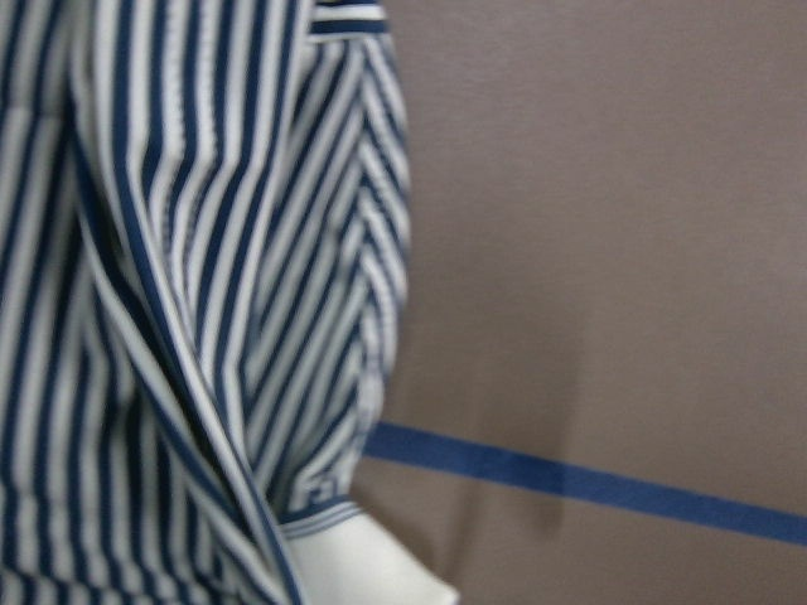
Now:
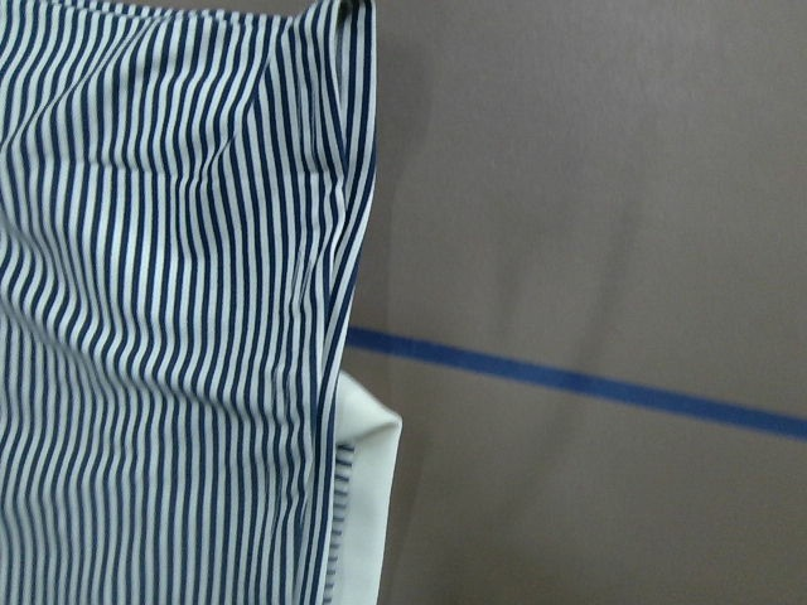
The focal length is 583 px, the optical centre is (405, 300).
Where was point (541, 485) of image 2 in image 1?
out of view
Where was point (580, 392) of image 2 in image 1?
[698, 511]
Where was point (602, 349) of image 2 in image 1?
[728, 451]
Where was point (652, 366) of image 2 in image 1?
[777, 472]
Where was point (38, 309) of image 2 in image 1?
out of view
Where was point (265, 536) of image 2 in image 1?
out of view
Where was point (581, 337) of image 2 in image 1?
[708, 433]
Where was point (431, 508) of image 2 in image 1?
out of view
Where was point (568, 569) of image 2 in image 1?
out of view
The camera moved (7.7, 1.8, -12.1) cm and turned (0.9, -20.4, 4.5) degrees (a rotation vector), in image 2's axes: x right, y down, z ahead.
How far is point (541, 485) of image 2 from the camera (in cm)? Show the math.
In image 1: out of view, so can't triangulate
Depth ≈ 26.2 cm
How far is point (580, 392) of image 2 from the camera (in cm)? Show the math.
In image 1: (698, 511)
Lens distortion: small
Without the rotation = (698, 511) rotated by (-0.9, 20.4, -4.5) degrees = (1060, 550)
Shift in x = 1060 - 580 = 480 px
Pixels from centre = 1060 - 405 = 655 px
Depth = (focal length × move right - pixels from centre × move ahead) / shift = (583 × 7.7 - 655 × (-12.1)) / 480 = (4489.1 - (-7925.5)) / 480 = 12414.6 / 480 = 25.9 cm
